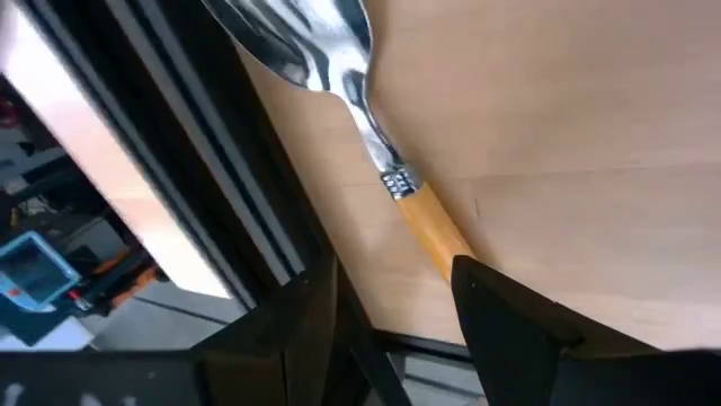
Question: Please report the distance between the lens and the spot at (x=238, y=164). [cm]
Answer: From the viewpoint of this photo, the spot at (x=238, y=164) is 12.6 centimetres away.

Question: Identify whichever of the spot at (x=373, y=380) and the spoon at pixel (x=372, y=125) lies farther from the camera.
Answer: Comparing how far the spot at (x=373, y=380) and the spoon at pixel (x=372, y=125) are from the camera, the farther is the spot at (x=373, y=380).

